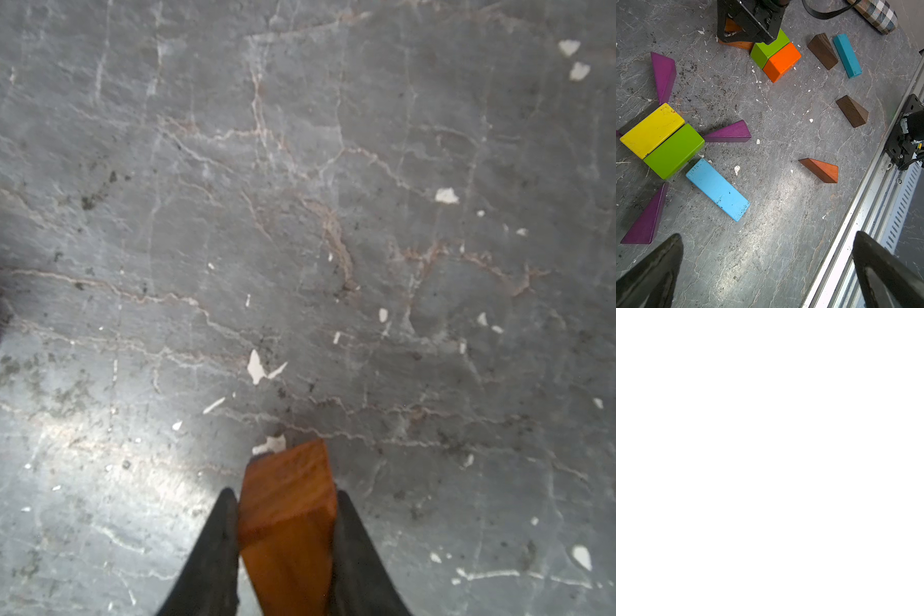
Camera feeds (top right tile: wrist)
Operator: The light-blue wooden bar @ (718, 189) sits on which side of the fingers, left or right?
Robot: Left
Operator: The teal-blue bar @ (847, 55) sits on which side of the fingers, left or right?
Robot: Right
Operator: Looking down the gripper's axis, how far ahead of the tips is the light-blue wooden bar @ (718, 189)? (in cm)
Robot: 11.0 centimeters
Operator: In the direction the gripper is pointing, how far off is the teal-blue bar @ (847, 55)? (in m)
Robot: 0.341 meters
